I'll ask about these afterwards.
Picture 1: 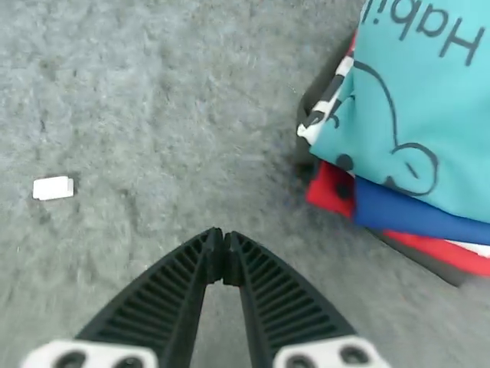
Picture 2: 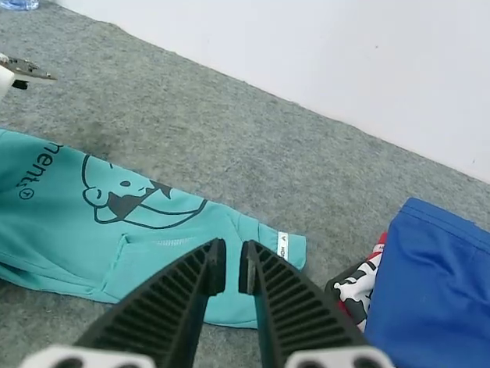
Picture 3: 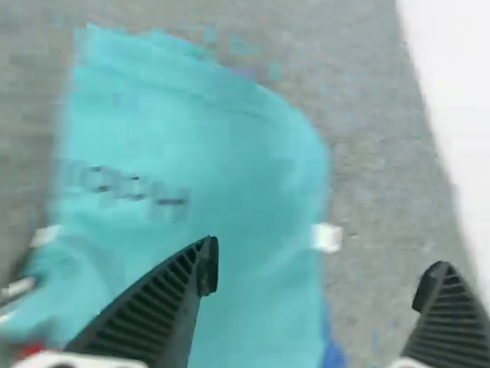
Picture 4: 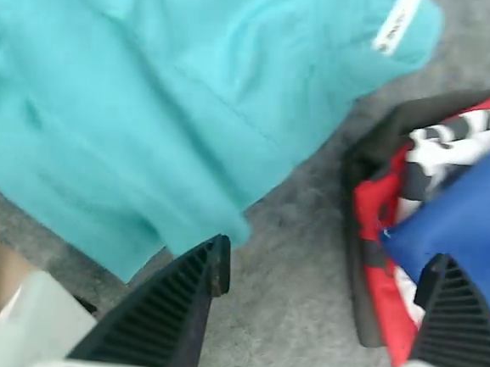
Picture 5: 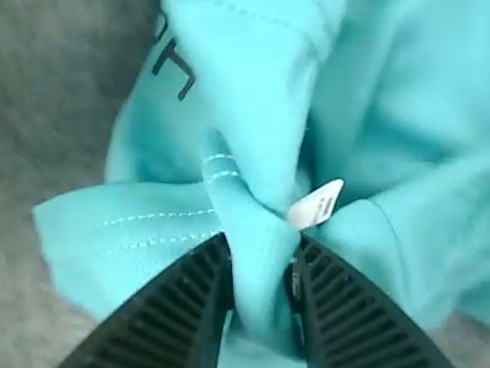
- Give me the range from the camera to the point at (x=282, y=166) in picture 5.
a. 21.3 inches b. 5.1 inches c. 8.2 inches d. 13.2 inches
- b. 5.1 inches
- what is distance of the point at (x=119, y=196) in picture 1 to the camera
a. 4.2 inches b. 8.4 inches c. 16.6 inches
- b. 8.4 inches
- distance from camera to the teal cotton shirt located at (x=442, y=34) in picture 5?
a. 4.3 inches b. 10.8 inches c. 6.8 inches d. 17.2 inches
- c. 6.8 inches
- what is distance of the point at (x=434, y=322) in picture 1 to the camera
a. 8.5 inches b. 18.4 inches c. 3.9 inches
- a. 8.5 inches
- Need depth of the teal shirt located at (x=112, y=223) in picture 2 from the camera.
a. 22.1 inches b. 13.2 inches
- b. 13.2 inches
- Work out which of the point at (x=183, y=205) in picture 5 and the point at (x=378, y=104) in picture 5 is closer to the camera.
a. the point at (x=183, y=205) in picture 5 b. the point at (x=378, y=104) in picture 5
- a. the point at (x=183, y=205) in picture 5
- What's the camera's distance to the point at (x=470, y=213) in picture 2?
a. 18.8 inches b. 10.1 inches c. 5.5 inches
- a. 18.8 inches
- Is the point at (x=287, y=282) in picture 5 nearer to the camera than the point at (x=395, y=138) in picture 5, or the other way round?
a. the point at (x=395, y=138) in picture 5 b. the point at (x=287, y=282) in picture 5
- b. the point at (x=287, y=282) in picture 5
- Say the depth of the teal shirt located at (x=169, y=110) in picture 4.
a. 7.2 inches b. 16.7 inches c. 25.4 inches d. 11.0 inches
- a. 7.2 inches
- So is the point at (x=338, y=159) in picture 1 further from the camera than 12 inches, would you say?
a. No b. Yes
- a. No
